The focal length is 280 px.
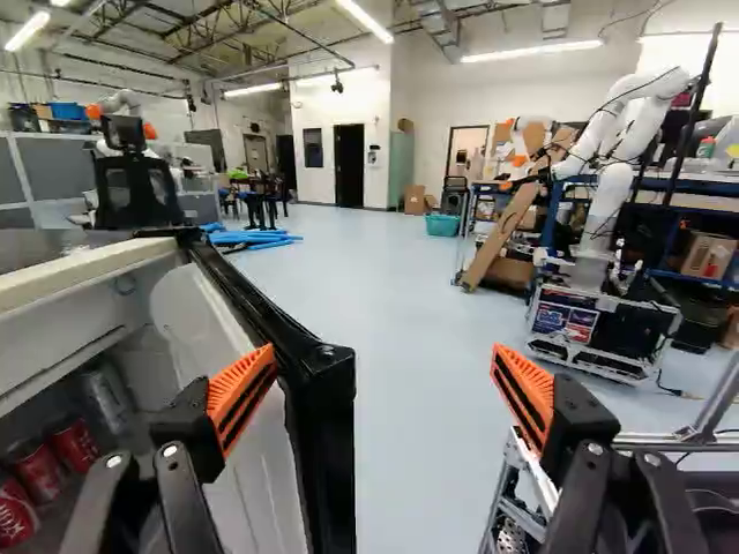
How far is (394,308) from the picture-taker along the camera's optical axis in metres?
2.038

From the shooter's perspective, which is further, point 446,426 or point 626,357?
point 626,357

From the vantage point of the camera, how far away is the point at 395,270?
2.831 m

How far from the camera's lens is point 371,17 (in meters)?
4.630

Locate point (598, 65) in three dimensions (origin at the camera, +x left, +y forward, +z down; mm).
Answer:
(-4168, 5100, -4263)

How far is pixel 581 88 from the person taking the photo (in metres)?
5.359

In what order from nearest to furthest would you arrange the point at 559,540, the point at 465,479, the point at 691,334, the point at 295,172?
the point at 559,540 → the point at 465,479 → the point at 691,334 → the point at 295,172

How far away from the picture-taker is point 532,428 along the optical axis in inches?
5.15

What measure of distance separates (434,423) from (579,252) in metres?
1.104

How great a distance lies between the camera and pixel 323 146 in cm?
722.8

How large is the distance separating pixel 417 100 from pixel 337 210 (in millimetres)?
3319

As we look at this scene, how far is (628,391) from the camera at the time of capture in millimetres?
1293

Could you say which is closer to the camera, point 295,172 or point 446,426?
point 446,426

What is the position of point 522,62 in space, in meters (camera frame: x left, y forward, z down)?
(-2.962, 5.656, -4.706)

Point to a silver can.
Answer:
(106, 398)

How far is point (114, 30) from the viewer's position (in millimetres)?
5423

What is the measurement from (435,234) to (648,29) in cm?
514.6

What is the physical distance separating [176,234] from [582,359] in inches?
66.58
